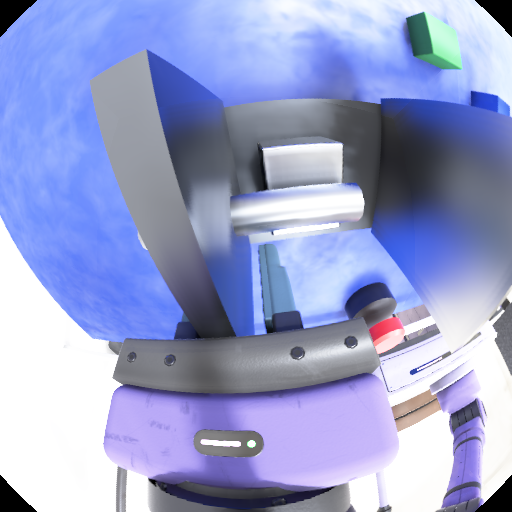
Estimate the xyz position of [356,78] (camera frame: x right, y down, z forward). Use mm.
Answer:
(95, -168, 122)

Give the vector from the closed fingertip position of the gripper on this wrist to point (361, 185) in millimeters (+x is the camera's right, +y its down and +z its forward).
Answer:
(100, -71, 23)

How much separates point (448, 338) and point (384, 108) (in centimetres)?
17.1

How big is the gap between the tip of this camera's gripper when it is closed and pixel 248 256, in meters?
0.024

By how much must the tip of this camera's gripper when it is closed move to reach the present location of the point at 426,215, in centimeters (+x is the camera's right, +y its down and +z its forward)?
(12.0, -3.6, -3.2)

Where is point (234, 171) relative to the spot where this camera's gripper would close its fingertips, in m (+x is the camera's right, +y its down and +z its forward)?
(-0.007, -0.069, 0.003)

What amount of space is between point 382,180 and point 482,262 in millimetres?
112

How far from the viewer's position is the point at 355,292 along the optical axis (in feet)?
0.989

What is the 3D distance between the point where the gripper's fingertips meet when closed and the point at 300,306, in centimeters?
21.4

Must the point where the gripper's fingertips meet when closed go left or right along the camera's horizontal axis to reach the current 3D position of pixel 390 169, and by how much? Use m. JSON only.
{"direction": "right", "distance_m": 0.116}

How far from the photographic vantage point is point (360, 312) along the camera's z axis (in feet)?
0.913

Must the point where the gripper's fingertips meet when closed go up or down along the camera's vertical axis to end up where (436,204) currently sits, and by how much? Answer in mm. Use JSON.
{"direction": "up", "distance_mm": 41}

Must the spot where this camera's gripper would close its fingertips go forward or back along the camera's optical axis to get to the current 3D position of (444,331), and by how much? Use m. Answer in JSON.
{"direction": "back", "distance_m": 0.046}

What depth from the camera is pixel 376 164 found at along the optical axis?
5.56 inches

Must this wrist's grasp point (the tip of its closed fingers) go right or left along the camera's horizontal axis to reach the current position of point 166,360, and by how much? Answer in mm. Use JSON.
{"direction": "left", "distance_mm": 23}

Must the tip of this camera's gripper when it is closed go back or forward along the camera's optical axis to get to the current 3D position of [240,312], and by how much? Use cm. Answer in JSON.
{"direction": "back", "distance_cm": 4.8}

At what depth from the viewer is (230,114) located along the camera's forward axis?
0.119 m

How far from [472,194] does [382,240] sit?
109 millimetres

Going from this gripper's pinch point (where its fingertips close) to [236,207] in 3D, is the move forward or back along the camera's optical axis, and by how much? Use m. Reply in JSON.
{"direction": "back", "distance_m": 0.037}

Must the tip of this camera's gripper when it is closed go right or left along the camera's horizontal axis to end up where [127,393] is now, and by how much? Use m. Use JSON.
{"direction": "left", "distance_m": 0.036}
